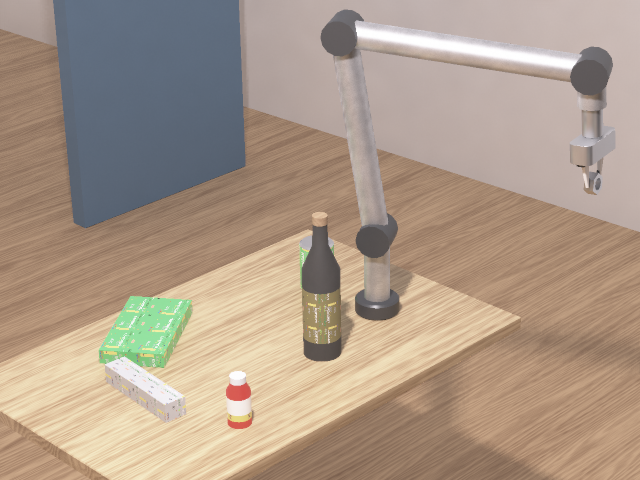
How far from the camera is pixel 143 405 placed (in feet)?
9.980

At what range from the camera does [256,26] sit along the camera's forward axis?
6.545m

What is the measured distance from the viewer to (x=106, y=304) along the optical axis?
516.7cm

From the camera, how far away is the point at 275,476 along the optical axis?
426.5 cm

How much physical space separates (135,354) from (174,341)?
100mm

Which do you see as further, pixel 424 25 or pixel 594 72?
pixel 424 25

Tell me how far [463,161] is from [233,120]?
0.874m

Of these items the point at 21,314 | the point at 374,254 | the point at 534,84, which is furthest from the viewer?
the point at 534,84

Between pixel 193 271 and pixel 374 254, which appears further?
pixel 193 271

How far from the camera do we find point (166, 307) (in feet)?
10.960

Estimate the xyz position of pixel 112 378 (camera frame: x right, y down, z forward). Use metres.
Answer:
(-0.399, 0.267, 3.108)

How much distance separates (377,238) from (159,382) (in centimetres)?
54.3

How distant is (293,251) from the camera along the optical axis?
143.38 inches

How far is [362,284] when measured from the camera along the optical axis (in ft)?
11.444

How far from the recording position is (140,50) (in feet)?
18.451

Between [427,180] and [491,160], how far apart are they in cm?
25.5

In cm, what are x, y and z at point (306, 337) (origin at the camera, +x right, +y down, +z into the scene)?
(-2.7, 19.2, 318.3)

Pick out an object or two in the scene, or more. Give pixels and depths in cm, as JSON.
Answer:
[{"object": "box", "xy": [145, 389], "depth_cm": 302.7}]
